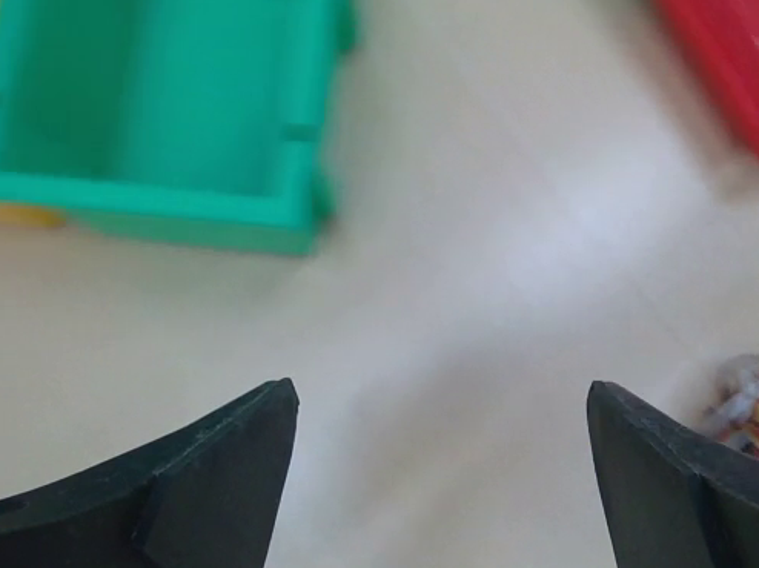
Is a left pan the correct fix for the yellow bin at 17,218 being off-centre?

yes

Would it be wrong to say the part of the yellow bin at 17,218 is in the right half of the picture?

yes

